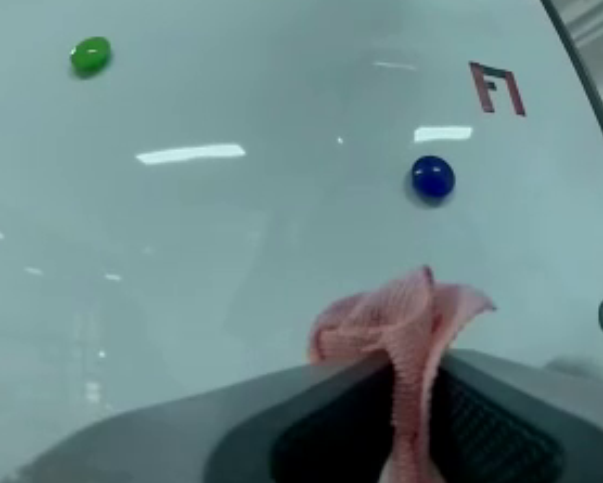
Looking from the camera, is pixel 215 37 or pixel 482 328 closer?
pixel 482 328

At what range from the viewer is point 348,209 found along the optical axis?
0.192 metres

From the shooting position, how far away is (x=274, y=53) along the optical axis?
22.2 centimetres

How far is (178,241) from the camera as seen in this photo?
184mm

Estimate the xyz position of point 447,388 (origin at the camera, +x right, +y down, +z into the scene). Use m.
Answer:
(0.041, 0.046, 0.090)

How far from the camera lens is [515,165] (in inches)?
8.11

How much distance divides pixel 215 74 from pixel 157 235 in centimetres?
11.5

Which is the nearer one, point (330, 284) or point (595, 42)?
point (330, 284)

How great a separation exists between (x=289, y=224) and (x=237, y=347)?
7.1 centimetres

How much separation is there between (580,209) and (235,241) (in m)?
0.255

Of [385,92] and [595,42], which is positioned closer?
[385,92]

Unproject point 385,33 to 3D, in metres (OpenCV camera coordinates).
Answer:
(0.063, -0.175, 0.235)

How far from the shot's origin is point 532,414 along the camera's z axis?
5.7 centimetres

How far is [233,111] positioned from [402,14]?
184 millimetres

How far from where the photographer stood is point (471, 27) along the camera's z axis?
0.812 ft

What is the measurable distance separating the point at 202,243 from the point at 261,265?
0.034 m

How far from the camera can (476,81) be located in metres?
0.226

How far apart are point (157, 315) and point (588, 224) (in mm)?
302

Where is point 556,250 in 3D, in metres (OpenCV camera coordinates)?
(0.178, 0.013, 0.189)

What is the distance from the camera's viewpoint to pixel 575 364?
167 mm

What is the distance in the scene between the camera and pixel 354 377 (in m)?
0.089
